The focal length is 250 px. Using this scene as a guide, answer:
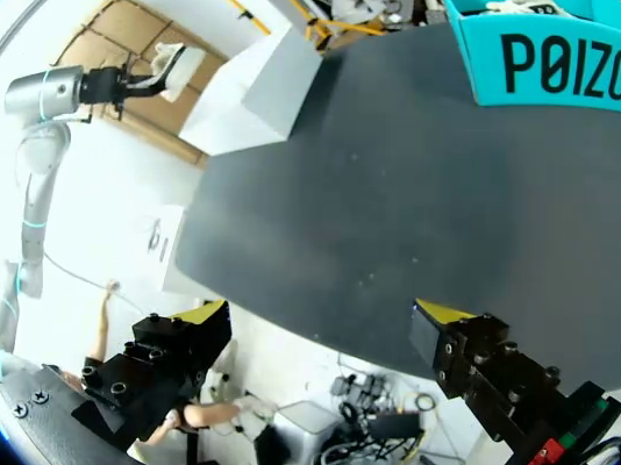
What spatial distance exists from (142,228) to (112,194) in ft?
0.962

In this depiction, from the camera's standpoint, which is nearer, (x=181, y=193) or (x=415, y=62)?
(x=415, y=62)

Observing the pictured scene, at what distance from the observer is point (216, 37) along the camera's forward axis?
1273 mm

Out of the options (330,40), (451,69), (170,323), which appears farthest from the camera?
(330,40)

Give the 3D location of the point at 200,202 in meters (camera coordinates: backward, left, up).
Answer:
(-0.699, 0.337, 0.087)

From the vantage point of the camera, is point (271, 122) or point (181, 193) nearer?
point (271, 122)

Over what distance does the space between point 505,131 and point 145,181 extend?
1639 millimetres

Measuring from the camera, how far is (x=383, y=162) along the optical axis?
351 mm

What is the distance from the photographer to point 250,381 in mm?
1346

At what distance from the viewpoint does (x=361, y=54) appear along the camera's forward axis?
18.43 inches

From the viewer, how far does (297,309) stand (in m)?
0.370

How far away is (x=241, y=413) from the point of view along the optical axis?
126.8 cm

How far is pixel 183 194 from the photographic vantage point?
4.723 ft

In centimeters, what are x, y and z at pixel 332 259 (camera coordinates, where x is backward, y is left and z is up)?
(-35.8, -3.1, -4.0)

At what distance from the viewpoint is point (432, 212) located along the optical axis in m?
0.285

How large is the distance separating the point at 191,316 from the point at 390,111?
1.360ft

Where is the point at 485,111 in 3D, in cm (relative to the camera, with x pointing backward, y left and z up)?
(-26.2, -25.7, 17.6)

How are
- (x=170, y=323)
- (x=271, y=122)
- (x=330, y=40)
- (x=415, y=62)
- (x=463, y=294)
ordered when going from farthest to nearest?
1. (x=330, y=40)
2. (x=271, y=122)
3. (x=415, y=62)
4. (x=463, y=294)
5. (x=170, y=323)

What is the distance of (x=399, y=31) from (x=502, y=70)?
0.359 meters

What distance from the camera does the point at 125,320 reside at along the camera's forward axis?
120.6 centimetres

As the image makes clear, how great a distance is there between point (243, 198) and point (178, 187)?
1125 mm

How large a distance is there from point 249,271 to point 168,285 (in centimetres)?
91.7

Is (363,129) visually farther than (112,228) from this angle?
No
